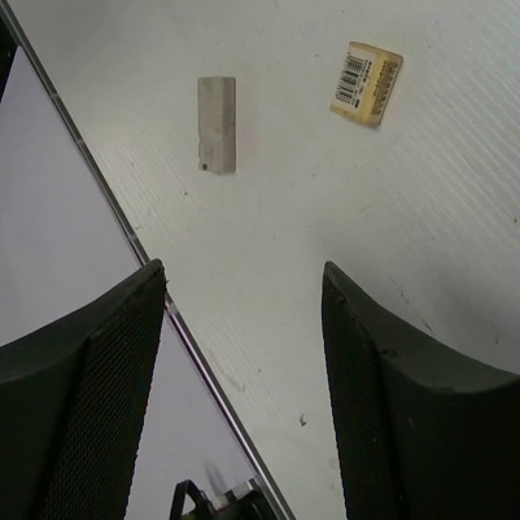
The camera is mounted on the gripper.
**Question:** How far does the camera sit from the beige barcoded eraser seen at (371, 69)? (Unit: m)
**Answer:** 0.220 m

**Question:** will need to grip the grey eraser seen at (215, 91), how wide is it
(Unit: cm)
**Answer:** 2.2 cm

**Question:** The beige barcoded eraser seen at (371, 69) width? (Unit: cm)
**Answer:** 2.4 cm

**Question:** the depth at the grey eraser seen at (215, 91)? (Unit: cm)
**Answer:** 28.7 cm

